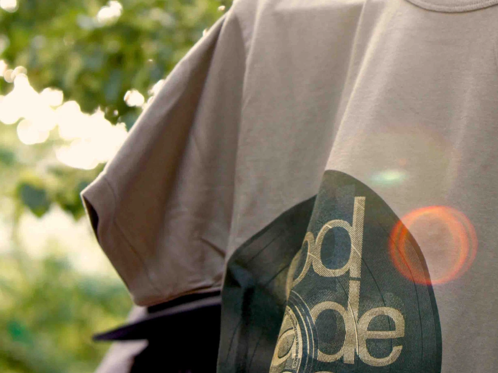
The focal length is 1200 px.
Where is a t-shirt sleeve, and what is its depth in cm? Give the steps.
Location: (175, 175)
Edges: (139, 302), (230, 11)
Span in pixels = √((230 - 139)² + (302 - 11)²) = 305 px
Physical span ≈ 21.8 cm
Depth = focal length × physical span / span in pixels = 1200 × 21.8 / 305 = 85.8 cm
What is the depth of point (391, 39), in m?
0.791
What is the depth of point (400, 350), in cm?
71.7
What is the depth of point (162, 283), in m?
0.854
